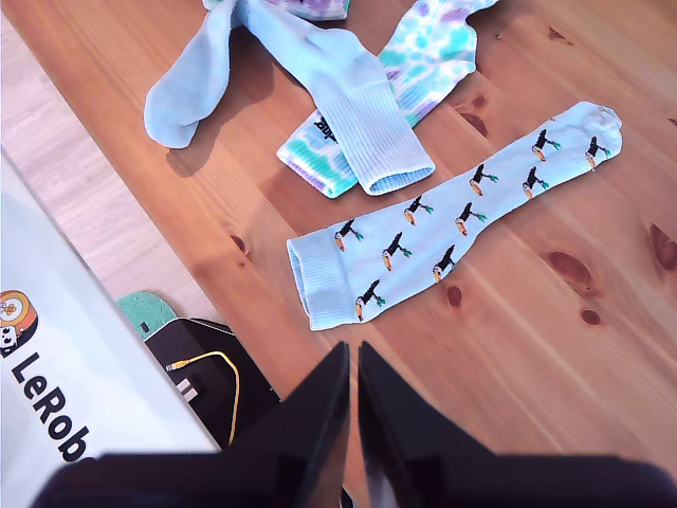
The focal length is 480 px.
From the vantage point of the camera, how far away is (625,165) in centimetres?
41.1

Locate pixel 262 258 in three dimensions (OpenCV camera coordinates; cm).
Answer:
(-6.7, 0.2, 38.7)

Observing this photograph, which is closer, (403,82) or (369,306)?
(369,306)

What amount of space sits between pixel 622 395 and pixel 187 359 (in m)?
0.83

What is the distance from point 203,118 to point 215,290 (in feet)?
0.51

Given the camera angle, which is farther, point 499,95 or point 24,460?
point 499,95

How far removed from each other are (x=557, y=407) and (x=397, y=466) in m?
0.31

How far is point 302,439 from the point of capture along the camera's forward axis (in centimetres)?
8.2

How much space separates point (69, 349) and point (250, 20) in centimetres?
32.3

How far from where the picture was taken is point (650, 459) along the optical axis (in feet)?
1.07

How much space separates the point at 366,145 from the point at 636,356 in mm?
263

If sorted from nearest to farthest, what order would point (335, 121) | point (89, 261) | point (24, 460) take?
point (24, 460) < point (335, 121) < point (89, 261)

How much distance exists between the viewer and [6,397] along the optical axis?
0.33 m

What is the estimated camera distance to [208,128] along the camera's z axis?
0.43m

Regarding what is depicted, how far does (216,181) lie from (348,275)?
14.5cm

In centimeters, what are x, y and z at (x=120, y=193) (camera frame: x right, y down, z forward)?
(-58.9, -16.5, 125.6)

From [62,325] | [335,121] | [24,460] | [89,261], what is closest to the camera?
[24,460]

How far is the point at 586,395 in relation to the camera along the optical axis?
344 millimetres

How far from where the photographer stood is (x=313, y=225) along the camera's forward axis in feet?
1.30

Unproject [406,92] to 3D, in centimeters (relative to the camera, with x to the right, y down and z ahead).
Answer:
(5.6, -14.9, 43.7)

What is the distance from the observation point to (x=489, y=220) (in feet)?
1.25

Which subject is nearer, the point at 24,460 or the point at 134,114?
the point at 24,460

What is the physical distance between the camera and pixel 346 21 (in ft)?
1.56
